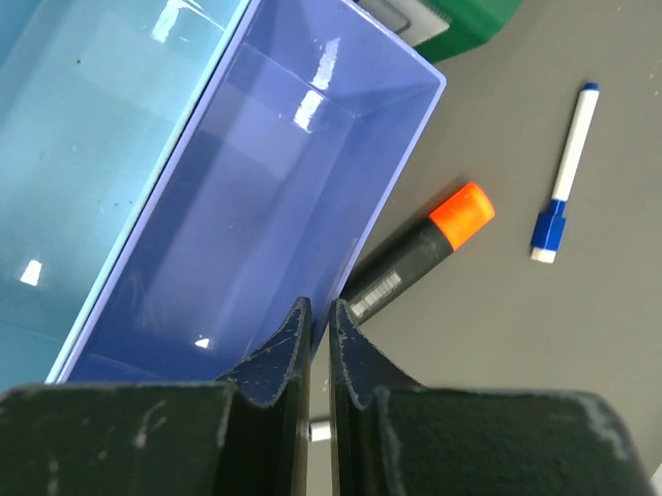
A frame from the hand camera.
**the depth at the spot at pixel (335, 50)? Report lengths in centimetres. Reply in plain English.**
The spot at pixel (335, 50) is at a depth of 15.4 cm.

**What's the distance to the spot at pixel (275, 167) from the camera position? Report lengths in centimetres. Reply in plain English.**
Along the camera's viewing axis, the spot at pixel (275, 167) is 19.9 cm out.

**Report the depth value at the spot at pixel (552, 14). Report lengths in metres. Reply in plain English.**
The depth of the spot at pixel (552, 14) is 0.229 m.

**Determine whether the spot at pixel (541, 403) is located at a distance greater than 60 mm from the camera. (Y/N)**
N

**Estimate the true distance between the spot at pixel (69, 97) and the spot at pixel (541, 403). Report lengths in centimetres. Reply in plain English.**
The distance from the spot at pixel (69, 97) to the spot at pixel (541, 403) is 20.8 cm.

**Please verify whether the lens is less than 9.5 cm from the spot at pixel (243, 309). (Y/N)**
N

